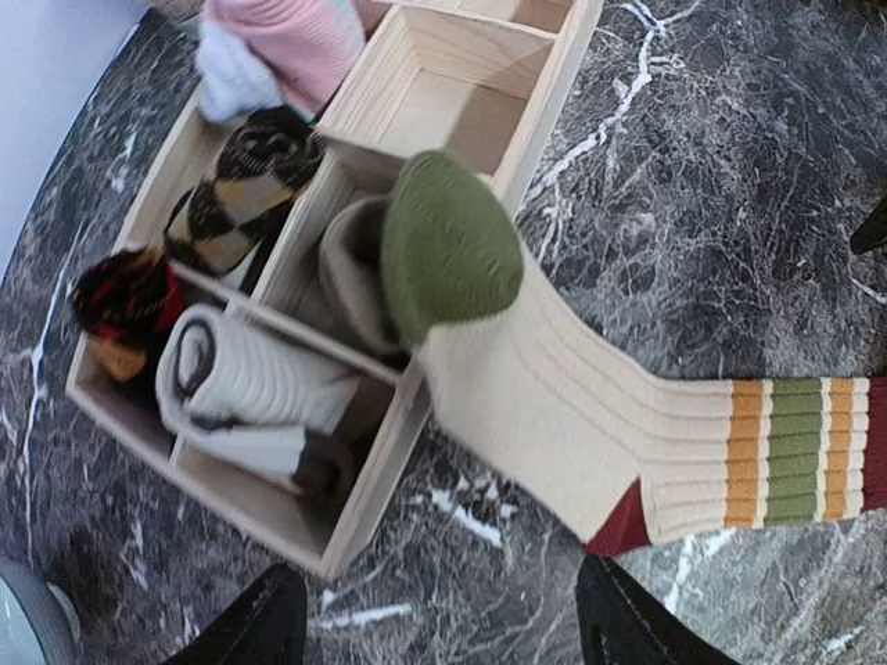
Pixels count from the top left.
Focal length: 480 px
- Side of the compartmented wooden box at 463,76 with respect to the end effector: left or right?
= right
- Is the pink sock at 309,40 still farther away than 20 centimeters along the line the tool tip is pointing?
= no
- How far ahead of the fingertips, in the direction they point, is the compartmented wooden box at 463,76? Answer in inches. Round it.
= 8
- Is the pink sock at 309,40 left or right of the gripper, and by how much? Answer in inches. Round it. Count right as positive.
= -2
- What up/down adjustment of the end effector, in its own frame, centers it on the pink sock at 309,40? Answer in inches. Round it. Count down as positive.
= -5
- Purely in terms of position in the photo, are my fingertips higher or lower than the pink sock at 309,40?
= lower
